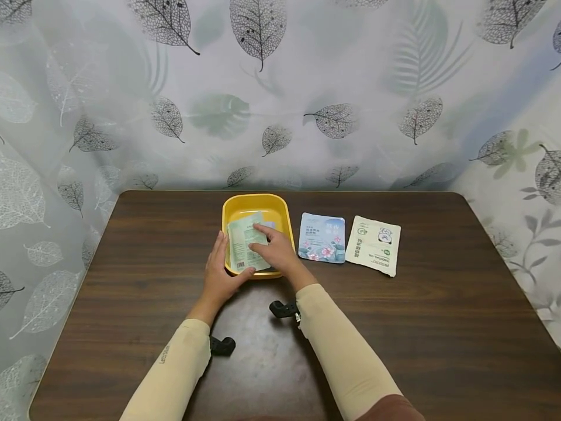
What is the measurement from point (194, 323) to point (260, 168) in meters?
0.486

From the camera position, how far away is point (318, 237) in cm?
72.8

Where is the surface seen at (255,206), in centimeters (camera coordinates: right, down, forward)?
(-6.3, -1.2, 69.4)

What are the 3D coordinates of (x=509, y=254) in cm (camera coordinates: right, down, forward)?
(53.3, 11.4, 72.0)

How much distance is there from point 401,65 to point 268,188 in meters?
0.480

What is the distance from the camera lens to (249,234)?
65.9 cm

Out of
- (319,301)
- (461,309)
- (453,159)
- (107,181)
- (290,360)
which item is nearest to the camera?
(319,301)

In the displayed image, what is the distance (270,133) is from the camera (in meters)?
0.689

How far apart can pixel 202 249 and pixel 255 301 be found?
0.661ft

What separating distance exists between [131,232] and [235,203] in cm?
30.1

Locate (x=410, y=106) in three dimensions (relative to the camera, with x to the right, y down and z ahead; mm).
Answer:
(288, -257, 657)

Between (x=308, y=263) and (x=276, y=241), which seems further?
(x=308, y=263)

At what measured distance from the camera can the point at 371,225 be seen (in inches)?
30.02

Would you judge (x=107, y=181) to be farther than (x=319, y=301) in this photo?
Yes

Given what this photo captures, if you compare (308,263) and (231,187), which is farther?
(231,187)

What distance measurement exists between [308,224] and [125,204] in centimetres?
53.3

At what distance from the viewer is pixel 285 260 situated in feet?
1.783

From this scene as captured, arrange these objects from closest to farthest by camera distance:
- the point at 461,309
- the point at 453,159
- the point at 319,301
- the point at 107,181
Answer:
the point at 319,301
the point at 461,309
the point at 107,181
the point at 453,159

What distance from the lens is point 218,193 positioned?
2.870 ft

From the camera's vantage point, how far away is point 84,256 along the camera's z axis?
617mm

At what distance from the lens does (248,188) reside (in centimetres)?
88.6

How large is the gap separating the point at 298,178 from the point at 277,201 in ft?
0.591

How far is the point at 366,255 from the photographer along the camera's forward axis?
0.701m
